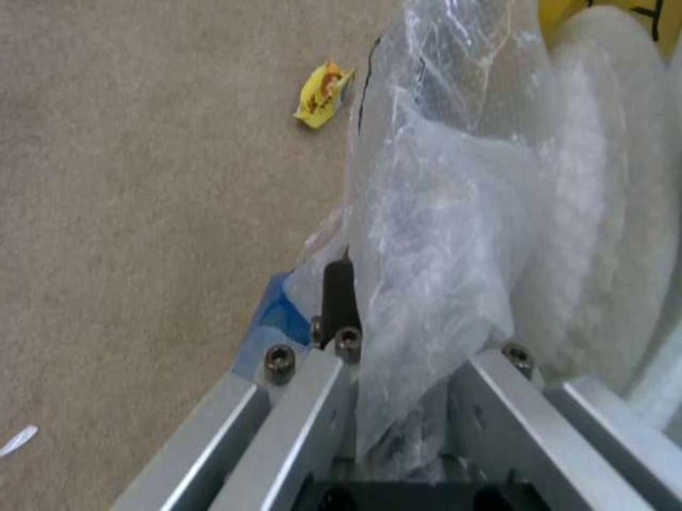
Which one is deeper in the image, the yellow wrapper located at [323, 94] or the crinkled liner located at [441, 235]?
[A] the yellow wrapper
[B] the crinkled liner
A

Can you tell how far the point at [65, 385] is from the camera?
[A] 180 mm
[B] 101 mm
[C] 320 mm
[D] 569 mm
C

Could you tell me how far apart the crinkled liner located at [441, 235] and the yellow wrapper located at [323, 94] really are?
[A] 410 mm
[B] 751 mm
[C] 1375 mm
A

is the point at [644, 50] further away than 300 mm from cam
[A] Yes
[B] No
B

